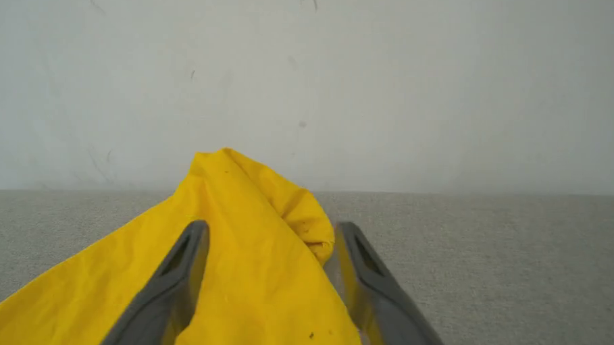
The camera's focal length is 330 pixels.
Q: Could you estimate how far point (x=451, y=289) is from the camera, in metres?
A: Point (x=451, y=289) sits about 0.253 m away.
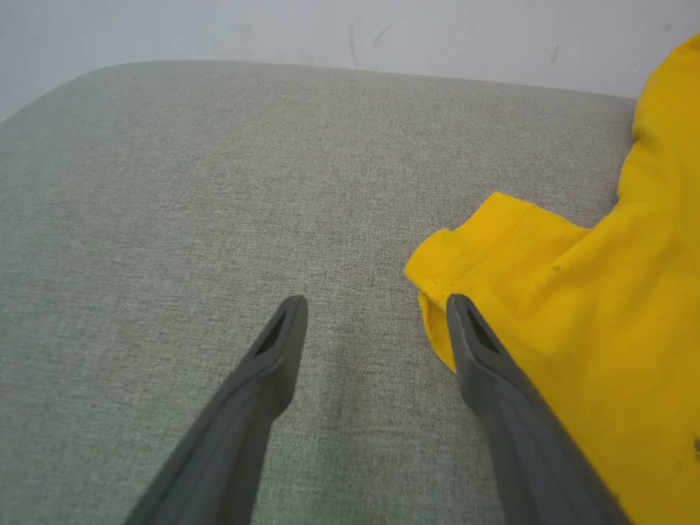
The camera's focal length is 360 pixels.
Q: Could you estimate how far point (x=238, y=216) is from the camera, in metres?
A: Point (x=238, y=216) sits about 0.190 m away.
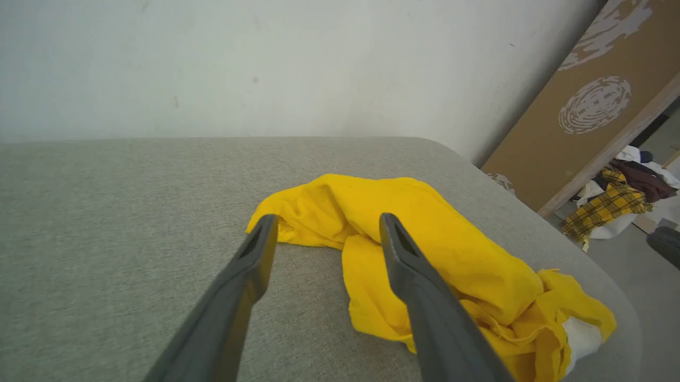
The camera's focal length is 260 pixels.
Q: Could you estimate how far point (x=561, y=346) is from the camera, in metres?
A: Point (x=561, y=346) sits about 0.186 m away.
